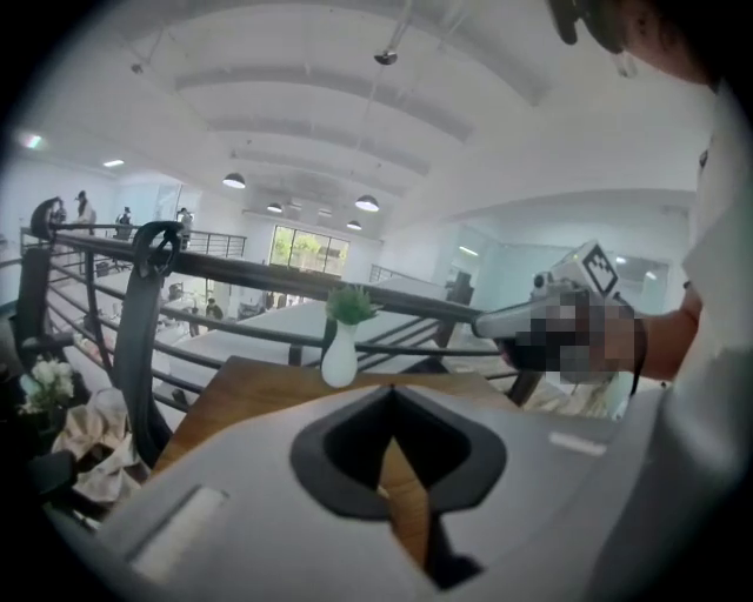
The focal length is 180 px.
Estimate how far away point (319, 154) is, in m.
3.679
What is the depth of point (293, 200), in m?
5.521
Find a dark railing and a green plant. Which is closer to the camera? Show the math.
Dark railing: pixel (430, 312), depth ~ 70.7 cm
Green plant: pixel (348, 303), depth ~ 43.7 cm
Depths: 43.7 < 70.7
Closer to the camera: green plant
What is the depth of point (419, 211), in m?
3.932
